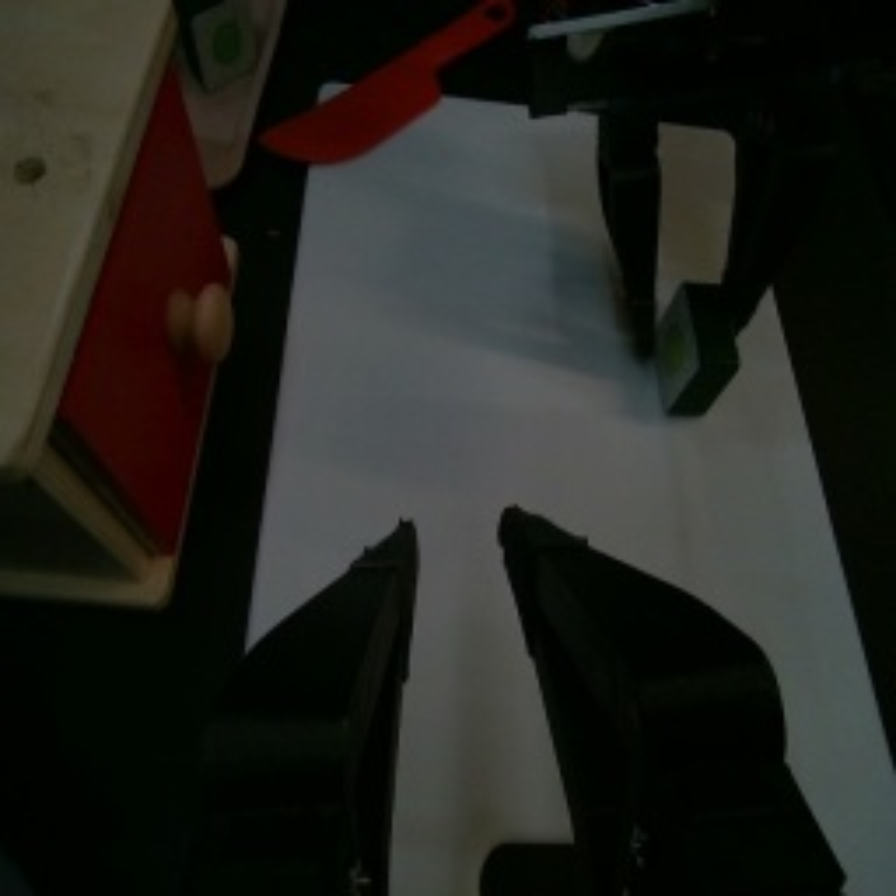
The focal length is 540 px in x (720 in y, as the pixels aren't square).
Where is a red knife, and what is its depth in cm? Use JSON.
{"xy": [386, 103], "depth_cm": 33.9}
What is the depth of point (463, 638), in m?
0.23
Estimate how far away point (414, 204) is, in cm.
31.5
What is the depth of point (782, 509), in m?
0.27
